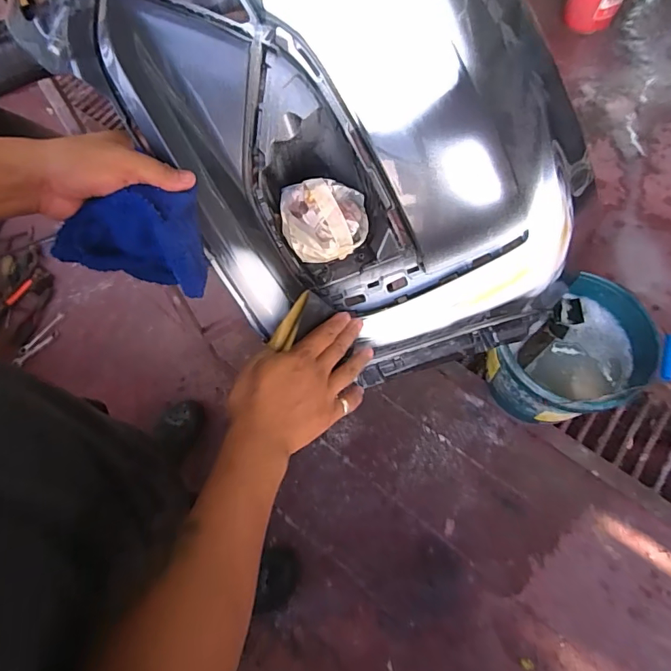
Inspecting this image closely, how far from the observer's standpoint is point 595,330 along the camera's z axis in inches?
43.15

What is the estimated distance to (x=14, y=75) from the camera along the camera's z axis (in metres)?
0.437

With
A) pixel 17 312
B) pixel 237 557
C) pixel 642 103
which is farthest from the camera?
pixel 642 103

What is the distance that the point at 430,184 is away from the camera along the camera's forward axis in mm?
473

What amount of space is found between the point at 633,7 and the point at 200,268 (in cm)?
257.1

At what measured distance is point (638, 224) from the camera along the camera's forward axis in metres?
1.545

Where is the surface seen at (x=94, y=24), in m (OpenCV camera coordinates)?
(-0.222, -0.287, 0.406)

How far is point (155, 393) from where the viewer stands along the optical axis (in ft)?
4.433

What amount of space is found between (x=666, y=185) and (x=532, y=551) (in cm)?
132.5

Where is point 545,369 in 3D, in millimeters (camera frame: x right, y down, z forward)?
(490, 78, 1095)

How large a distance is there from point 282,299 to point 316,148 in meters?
0.175

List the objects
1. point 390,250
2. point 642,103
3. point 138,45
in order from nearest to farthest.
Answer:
point 138,45 < point 390,250 < point 642,103

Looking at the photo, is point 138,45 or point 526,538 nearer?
point 138,45

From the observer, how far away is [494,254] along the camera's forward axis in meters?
0.549

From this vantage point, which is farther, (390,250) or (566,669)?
(566,669)

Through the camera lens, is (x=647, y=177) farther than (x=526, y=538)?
Yes

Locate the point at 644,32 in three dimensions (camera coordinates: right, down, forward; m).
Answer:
(1.353, -1.327, 1.958)

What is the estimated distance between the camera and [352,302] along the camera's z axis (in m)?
0.570

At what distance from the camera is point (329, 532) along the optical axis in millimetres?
1206

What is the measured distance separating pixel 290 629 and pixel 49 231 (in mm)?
1519

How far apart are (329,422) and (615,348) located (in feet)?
2.939

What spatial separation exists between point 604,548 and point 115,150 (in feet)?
4.286

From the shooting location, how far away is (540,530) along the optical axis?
1.185 m
